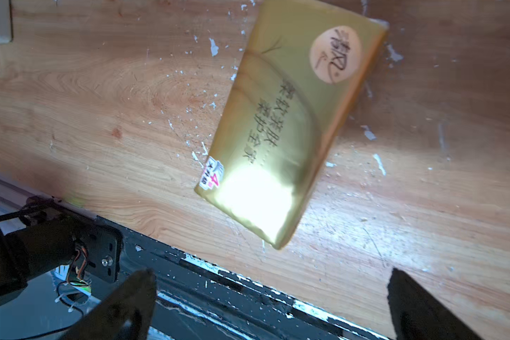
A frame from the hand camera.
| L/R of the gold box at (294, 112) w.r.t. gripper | Right |
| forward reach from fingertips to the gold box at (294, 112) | 0.090 m |
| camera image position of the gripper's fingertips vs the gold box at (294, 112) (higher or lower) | Lower |
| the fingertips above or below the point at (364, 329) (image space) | Above |
